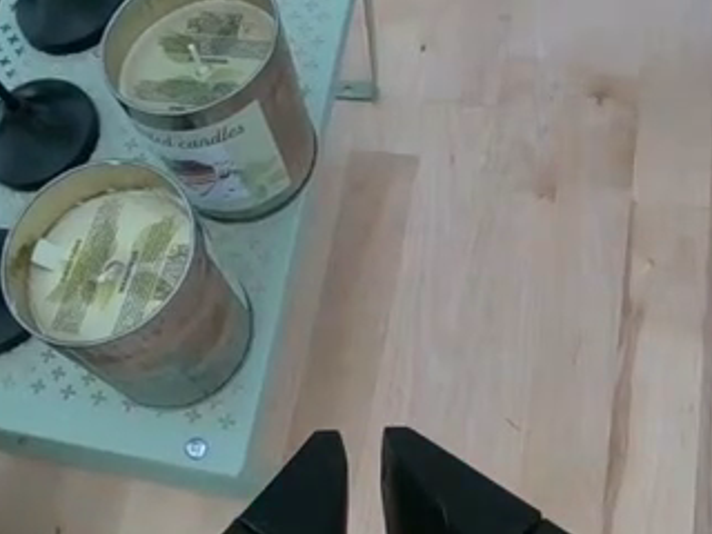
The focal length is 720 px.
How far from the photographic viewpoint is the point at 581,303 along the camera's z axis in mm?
471

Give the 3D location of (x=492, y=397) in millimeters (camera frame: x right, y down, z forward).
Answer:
(83, 81, 449)

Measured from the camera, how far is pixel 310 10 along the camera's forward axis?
40.9 centimetres

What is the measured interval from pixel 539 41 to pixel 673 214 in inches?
6.50

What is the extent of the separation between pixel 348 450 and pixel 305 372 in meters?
0.058

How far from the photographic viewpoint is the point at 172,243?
0.892 ft

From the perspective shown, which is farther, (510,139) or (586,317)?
(510,139)

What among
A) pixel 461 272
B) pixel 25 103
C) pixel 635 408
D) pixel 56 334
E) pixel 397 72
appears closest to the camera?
pixel 56 334

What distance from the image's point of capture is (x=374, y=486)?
431 mm

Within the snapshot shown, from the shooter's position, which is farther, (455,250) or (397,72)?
(397,72)

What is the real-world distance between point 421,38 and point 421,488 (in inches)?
20.80

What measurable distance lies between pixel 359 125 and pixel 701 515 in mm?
336

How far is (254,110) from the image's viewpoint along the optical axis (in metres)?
0.292

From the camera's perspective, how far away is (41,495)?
1.452 feet

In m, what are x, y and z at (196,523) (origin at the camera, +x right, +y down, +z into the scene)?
(-0.099, 0.159, 0.427)

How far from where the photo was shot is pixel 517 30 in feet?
1.858

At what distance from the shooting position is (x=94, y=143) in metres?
0.379

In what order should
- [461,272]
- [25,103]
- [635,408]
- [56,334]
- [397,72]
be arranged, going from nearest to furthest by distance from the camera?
[56,334] < [25,103] < [635,408] < [461,272] < [397,72]

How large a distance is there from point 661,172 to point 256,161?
0.312 meters

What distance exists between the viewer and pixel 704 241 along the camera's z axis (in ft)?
1.585

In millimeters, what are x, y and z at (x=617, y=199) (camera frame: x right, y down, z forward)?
(172, -44, 500)

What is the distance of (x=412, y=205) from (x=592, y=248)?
0.397 feet

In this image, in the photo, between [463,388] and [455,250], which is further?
[455,250]
